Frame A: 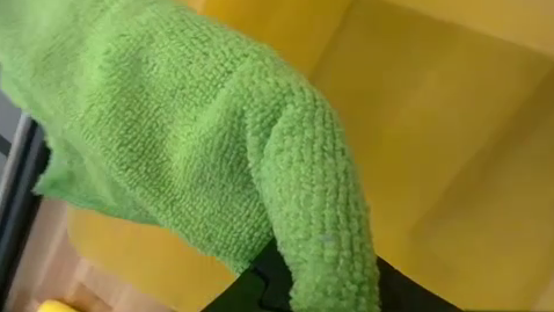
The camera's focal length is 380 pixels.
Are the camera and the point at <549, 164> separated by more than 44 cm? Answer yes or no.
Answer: no
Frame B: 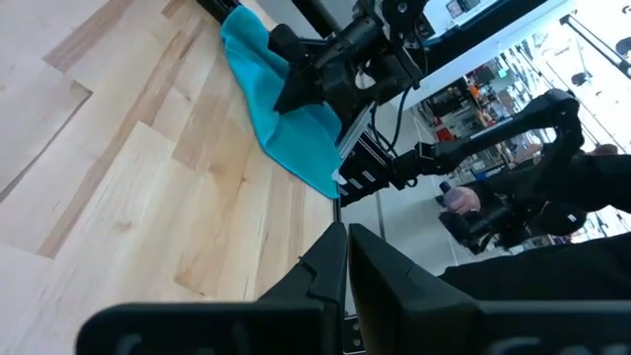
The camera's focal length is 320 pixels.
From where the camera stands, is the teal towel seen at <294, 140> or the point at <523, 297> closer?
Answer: point at <523, 297>
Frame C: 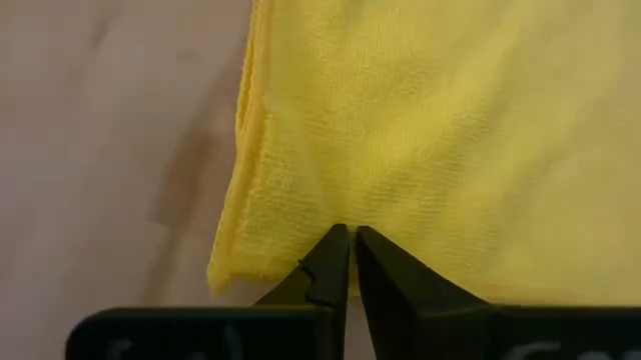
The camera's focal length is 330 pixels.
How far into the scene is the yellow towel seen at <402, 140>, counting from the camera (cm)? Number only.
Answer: 11.0
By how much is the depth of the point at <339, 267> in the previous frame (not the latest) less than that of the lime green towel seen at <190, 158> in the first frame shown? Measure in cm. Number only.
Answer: 4.1
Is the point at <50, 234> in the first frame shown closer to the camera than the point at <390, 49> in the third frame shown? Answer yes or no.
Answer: no
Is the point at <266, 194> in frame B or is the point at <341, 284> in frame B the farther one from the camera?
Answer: point at <266, 194> in frame B
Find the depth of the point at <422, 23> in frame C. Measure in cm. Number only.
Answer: 11.5
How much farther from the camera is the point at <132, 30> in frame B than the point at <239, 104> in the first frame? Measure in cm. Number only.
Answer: 26.9
